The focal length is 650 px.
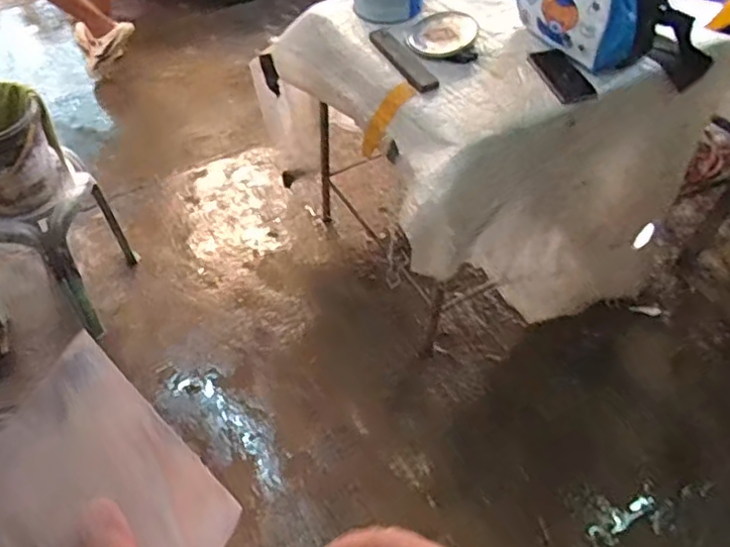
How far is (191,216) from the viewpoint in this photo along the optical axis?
2.153m

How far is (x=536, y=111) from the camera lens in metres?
1.310

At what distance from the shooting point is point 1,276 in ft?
6.447

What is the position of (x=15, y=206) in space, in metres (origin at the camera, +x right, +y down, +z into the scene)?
(-0.845, -0.161, 1.491)

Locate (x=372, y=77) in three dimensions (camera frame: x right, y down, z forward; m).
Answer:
(0.015, -0.446, 1.463)

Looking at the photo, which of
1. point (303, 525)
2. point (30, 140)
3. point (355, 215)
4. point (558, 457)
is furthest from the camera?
point (355, 215)

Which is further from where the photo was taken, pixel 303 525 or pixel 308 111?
pixel 308 111

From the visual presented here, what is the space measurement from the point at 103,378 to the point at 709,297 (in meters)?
2.021

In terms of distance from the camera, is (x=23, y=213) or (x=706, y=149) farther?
(x=706, y=149)

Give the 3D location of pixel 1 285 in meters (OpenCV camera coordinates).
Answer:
(-1.142, 0.039, 1.947)

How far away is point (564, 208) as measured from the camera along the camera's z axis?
1665 mm

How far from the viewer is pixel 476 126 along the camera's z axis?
4.182 feet

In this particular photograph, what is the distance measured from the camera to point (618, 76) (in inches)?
54.12

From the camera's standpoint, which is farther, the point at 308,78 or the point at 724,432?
the point at 724,432

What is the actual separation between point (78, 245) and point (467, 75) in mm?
1323

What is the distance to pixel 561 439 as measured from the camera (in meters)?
1.788

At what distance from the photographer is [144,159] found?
240.3 centimetres

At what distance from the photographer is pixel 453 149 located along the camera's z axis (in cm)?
125.7

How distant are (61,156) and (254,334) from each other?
718 mm

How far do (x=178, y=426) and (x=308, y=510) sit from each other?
1.300ft

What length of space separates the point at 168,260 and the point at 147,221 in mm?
194

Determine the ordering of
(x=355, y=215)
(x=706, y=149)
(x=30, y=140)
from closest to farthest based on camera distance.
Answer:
(x=30, y=140)
(x=355, y=215)
(x=706, y=149)

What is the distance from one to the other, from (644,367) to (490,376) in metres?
0.429
